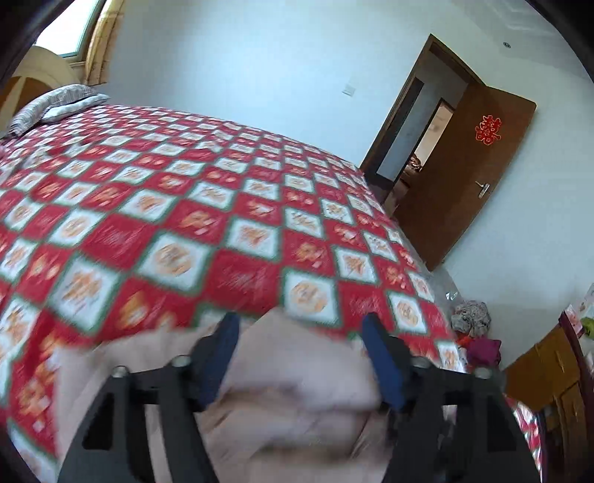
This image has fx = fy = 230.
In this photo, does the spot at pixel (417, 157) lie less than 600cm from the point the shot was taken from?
Yes.
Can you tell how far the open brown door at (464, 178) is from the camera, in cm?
Approximately 156.2cm.
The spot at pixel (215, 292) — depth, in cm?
Approximately 26.2cm.
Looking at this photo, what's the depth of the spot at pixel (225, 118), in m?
Approximately 1.542m.
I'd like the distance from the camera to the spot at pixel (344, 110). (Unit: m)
Approximately 1.592m.
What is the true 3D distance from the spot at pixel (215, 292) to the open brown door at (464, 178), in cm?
Approximately 215.8cm.
